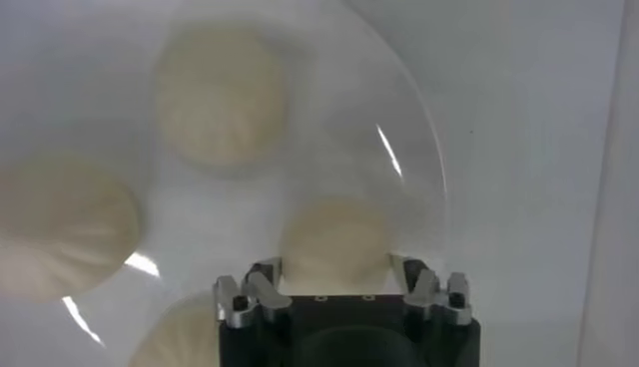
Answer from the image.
### Depth reading at the plate at 329,150 (centimetres)? Just the number.
22.9

### does the surface at 560,73 sit further than 14 cm away from the lens
yes

### Judge whether the surface at 141,222 lies more than 9 cm away from the camera.
yes

### How far into the scene is the surface at 196,117, counting from the camera (centimetres)? Just the number.
19.5

### In three-dimensional space, how far apart are the surface at 196,117 and the plate at 329,150 (centimetres)? Just the number.
8.8

### Please give distance of the surface at 134,64 from the surface at 336,154. (in centimetres) Just the number.
13.5

### Give me the range from the camera to the surface at 343,39. (in centimetres) Just the number.
21.9

### From the camera, how far is the surface at 134,64 (centimetres)? Just the number.
19.2

